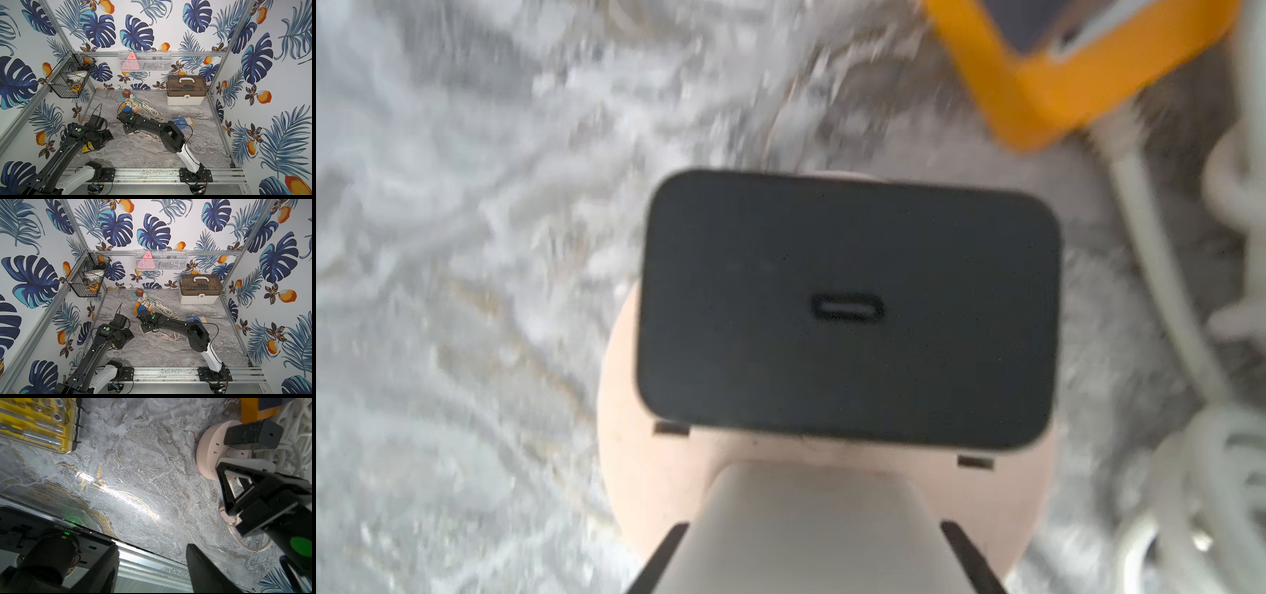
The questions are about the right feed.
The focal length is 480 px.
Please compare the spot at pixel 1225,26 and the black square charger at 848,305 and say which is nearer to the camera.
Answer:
The black square charger at 848,305
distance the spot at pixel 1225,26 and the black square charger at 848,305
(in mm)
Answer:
107 mm
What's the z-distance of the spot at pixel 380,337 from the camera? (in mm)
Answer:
161 mm
